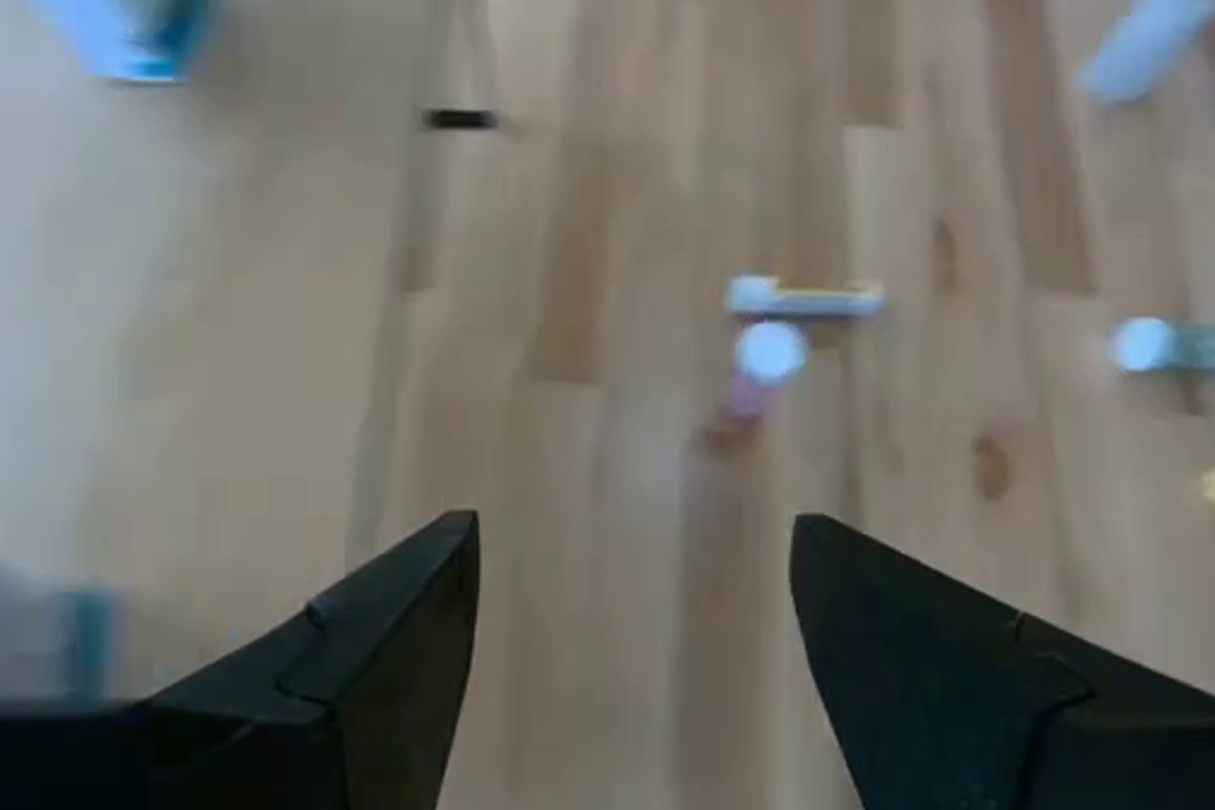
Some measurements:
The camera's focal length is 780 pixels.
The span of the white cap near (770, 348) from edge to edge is 30 mm.
